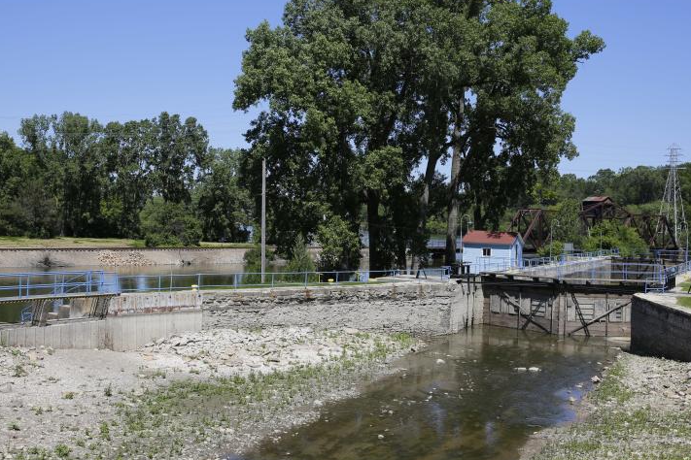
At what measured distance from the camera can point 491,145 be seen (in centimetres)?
4360

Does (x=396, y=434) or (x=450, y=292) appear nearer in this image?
(x=396, y=434)

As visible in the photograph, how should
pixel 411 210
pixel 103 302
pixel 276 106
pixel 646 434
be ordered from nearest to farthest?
pixel 646 434, pixel 103 302, pixel 276 106, pixel 411 210

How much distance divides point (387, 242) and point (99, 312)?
21.7 metres

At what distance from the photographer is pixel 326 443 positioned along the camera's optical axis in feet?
56.0

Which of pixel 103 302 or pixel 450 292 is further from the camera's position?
pixel 450 292

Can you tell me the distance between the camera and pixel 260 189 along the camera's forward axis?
3810 cm

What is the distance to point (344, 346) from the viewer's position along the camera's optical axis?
2779 cm

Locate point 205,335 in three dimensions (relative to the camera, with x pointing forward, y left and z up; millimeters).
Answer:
(26500, 5685, -4287)

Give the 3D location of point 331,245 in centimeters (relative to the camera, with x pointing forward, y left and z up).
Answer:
(3588, 75, -83)

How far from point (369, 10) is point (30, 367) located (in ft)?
90.4

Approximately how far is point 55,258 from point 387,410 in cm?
5733

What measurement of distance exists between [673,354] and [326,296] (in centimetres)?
1540

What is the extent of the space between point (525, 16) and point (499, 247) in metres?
15.2

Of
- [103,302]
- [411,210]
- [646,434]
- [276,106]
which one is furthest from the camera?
[411,210]

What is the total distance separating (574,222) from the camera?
253ft

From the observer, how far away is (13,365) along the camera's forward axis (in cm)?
1933

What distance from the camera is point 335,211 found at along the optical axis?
37117 millimetres

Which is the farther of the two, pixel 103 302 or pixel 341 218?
pixel 341 218

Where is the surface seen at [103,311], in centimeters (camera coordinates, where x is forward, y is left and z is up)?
(2407, 891, -299)

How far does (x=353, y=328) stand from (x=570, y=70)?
2334 cm

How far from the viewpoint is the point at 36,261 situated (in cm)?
6624

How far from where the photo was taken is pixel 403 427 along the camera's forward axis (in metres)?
18.8
